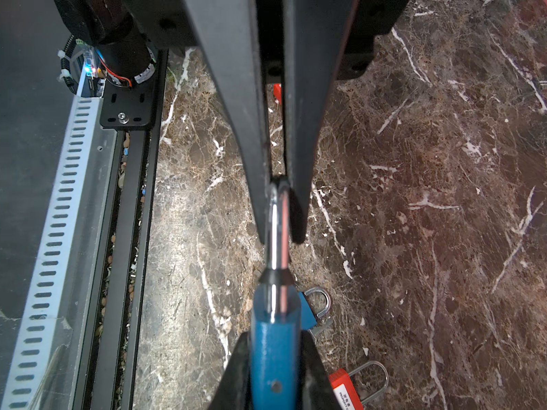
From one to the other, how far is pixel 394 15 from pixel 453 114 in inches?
14.35

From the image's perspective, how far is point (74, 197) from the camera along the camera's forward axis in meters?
0.297

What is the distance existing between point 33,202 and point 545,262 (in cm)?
66.3

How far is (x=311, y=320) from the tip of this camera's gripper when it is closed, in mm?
182

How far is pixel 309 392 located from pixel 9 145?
0.465 metres

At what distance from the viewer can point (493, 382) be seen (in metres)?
0.256

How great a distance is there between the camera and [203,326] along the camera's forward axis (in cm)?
26.1

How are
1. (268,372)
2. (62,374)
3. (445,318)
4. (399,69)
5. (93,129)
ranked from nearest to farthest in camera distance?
(268,372), (62,374), (445,318), (93,129), (399,69)

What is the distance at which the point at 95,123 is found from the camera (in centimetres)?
33.2

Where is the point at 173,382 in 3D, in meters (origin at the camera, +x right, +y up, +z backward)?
(-0.107, -0.179, -0.243)

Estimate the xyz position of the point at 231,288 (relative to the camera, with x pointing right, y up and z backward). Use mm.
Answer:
(-50, -94, -274)

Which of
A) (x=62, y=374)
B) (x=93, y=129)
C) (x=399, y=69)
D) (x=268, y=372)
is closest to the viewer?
(x=268, y=372)

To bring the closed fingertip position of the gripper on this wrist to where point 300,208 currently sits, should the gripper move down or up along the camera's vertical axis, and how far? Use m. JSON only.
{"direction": "up", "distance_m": 0.051}

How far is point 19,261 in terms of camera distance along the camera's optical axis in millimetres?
270

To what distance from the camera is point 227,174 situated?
0.320 metres

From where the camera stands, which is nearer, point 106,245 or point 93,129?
point 106,245

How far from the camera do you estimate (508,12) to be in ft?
1.456

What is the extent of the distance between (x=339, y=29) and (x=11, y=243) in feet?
1.328

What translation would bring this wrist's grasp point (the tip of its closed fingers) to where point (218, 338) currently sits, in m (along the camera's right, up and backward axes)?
(-0.060, -0.089, -0.165)

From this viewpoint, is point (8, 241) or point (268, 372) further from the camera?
point (8, 241)

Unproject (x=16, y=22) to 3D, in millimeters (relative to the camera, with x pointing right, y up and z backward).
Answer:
(-418, 279, -382)

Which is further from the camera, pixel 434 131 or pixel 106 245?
pixel 434 131

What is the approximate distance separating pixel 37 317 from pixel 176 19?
1.099ft

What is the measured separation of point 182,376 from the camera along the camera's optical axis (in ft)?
0.804

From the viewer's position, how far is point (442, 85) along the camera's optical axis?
1.262ft

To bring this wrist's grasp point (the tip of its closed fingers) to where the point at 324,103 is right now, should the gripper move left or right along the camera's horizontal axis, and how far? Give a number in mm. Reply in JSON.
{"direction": "right", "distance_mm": 17}

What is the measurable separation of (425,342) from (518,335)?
115 millimetres
